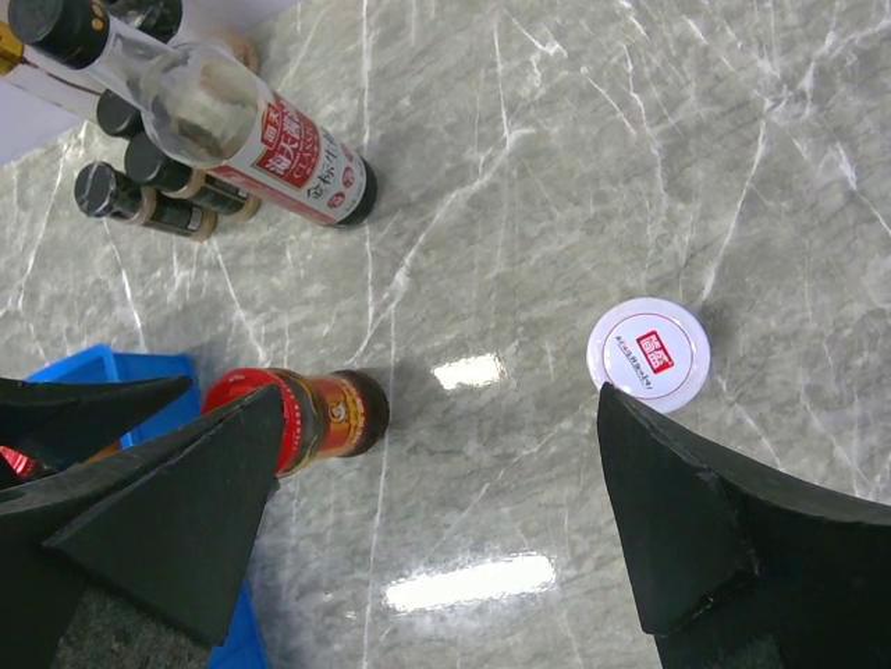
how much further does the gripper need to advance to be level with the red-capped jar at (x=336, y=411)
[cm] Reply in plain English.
Measured along the approach axis, the fingertips are short of the red-capped jar at (x=336, y=411) by 10.7 centimetres.
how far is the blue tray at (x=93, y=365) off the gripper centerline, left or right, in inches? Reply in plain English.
Measured sideways from the fingers, the position of the blue tray at (x=93, y=365) is 10.9 inches left.
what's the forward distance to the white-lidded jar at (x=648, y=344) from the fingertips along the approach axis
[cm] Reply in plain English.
Ignoring sideways offset, the white-lidded jar at (x=648, y=344) is ahead of the fingertips along the tool axis by 9.5 centimetres.
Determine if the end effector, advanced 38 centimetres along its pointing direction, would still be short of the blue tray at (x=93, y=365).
No
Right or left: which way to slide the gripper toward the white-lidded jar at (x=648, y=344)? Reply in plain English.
To bring the tool in line with the white-lidded jar at (x=648, y=344), nudge it right.
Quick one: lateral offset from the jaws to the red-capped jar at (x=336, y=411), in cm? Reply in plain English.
Measured left/right from the fingertips, the red-capped jar at (x=336, y=411) sits 7.3 centimetres left.
